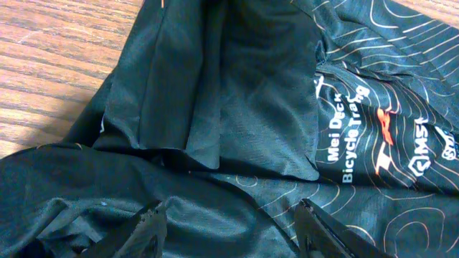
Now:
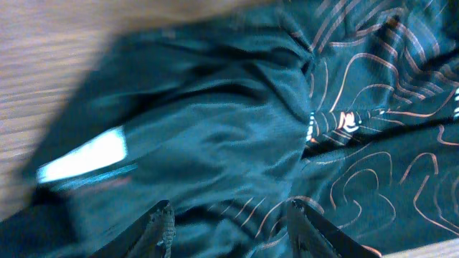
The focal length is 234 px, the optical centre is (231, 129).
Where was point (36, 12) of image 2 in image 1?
out of view
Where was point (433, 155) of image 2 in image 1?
out of view
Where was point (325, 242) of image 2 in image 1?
on the gripper
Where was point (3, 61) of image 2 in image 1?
out of view
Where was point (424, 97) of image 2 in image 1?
out of view
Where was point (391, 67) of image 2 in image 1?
out of view
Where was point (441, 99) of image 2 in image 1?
out of view
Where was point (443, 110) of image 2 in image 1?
out of view
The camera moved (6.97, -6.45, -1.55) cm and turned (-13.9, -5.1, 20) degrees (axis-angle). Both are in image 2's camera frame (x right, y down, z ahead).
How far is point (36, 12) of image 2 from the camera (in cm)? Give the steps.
Match in image 1: out of view, so can't triangulate
Depth ≈ 14.4 cm
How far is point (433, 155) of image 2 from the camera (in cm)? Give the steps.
Match in image 1: out of view, so can't triangulate
Depth ≈ 21.0 cm
